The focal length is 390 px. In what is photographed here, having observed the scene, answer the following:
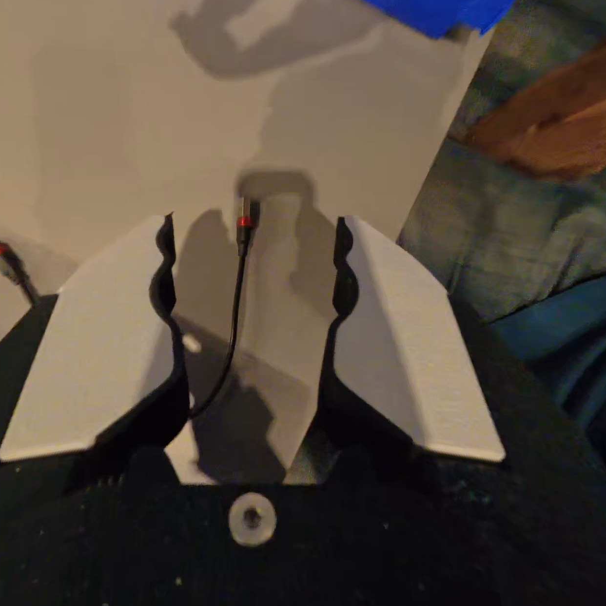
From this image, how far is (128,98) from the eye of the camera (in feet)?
0.73

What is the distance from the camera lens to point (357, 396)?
73mm

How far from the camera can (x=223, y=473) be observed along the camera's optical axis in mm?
245

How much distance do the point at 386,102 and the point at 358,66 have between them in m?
0.03

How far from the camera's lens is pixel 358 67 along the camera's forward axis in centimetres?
25.9

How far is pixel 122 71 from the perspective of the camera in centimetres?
22.2

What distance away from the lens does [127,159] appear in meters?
0.23

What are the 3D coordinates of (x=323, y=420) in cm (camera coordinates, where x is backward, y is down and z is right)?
(-8.5, 2.3, 0.3)

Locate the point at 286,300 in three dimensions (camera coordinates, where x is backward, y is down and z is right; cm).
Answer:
(-25.2, -0.4, -1.2)

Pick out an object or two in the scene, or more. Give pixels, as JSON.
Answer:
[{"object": "usb cable", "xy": [235, 310]}]

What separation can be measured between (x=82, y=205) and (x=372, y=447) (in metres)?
0.22

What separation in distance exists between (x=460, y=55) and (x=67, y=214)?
29.4 centimetres

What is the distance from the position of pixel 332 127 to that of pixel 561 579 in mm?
252

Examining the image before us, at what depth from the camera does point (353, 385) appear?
0.244ft

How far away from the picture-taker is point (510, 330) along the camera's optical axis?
44.0 cm
